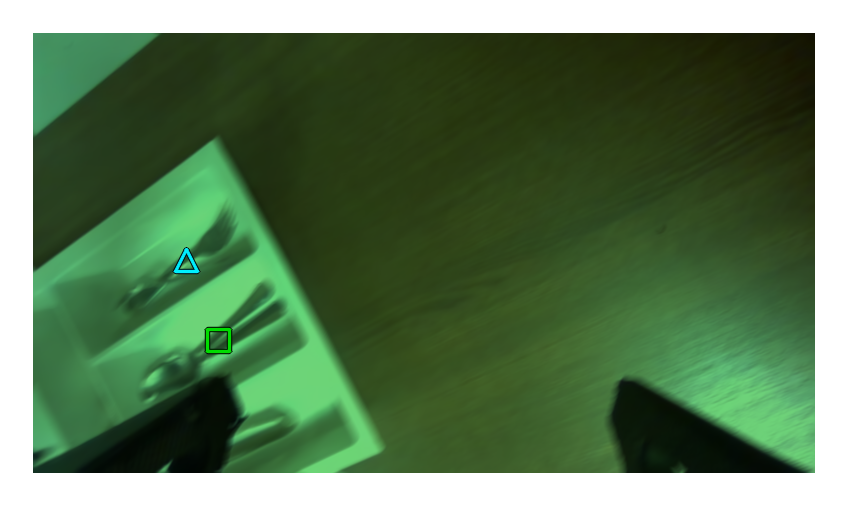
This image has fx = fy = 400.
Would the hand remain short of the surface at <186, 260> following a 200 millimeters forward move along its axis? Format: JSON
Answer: {"estimate": true}
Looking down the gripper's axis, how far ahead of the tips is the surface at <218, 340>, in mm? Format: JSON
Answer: {"estimate_mm": 285}
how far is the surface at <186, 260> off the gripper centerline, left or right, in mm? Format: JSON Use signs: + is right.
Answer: {"right_mm": -265}
